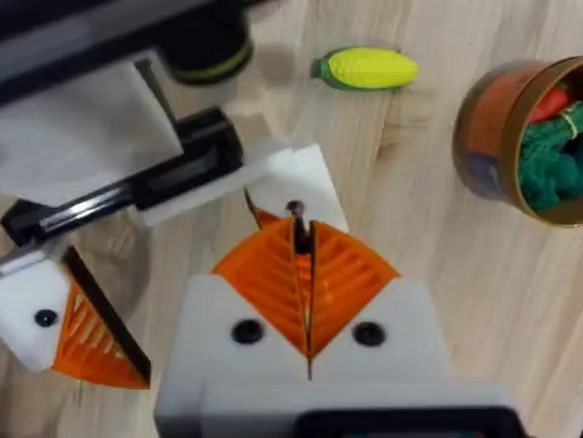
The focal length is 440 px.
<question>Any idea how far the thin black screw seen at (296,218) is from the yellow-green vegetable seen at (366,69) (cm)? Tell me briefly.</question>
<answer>Approximately 21.3 cm.</answer>
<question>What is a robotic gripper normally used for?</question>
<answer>It is normally used for grasping, holding and moving objects.</answer>
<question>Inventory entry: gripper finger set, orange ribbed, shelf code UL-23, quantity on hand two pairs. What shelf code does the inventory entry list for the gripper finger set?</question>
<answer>UL-23</answer>
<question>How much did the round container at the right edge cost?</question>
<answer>The photo doesn't show its price, so I can't tell.</answer>
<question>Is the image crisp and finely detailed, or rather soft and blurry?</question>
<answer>The image is rather soft and blurry.</answer>
